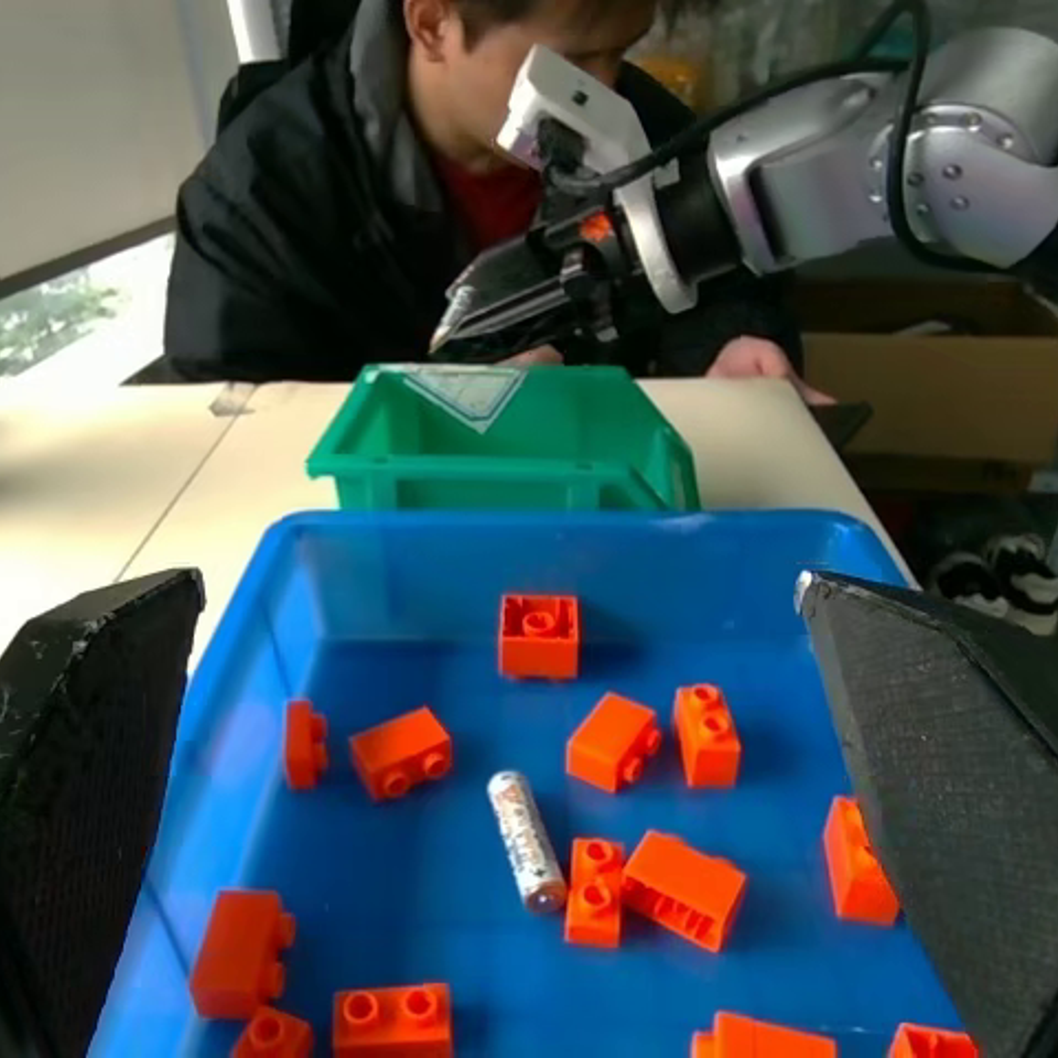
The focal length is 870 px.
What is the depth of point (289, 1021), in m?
0.213
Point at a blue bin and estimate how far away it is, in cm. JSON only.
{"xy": [362, 616], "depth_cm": 34.9}
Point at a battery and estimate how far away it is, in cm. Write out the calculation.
Position in the image: (538, 876)
Endpoints: (500, 772), (551, 911)
Size in the image = √((551 − 500)² + (911 − 772)²) = 148 px
True size ≈ 4.5 cm
Distance = focal length × true size / size in the image = 870 × 4.5 / 148 = 26.5 cm
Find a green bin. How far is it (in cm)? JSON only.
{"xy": [499, 439], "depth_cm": 44.5}
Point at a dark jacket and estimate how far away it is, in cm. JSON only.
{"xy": [318, 258], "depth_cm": 73.5}
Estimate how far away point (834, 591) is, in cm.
9.5
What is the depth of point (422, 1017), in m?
0.211
